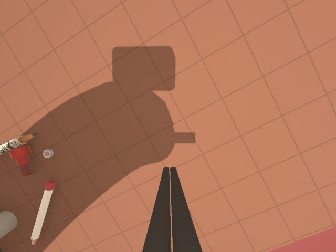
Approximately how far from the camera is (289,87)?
0.16 metres

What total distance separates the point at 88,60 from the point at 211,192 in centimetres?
21.4

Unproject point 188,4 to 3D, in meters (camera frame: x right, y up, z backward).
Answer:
(0.022, 0.127, -0.160)

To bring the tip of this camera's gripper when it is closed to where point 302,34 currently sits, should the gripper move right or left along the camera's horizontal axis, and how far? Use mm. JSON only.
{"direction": "right", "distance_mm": 135}

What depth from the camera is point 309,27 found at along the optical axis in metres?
0.15

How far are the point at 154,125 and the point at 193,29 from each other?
0.370ft

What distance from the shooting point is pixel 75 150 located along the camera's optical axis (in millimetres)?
193

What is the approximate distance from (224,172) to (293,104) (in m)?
0.11

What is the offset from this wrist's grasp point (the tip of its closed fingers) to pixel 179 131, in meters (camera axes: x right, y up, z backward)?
(0.012, 0.034, -0.057)

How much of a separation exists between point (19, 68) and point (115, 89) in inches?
4.85

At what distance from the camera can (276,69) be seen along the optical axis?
161mm

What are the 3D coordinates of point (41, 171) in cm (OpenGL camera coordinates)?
(-16.8, -6.0, -20.1)

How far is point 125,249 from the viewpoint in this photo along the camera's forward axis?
20.6 centimetres

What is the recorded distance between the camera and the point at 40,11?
0.17 metres

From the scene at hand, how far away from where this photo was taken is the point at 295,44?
0.511ft

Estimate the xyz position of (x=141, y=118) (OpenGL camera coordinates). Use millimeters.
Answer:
(-32, 8, -180)

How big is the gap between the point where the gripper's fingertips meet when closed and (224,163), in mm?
87

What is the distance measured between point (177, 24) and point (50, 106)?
180 millimetres

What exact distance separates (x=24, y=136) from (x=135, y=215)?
0.17 m

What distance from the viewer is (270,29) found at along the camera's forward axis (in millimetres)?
156

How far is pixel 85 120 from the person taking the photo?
0.19 m
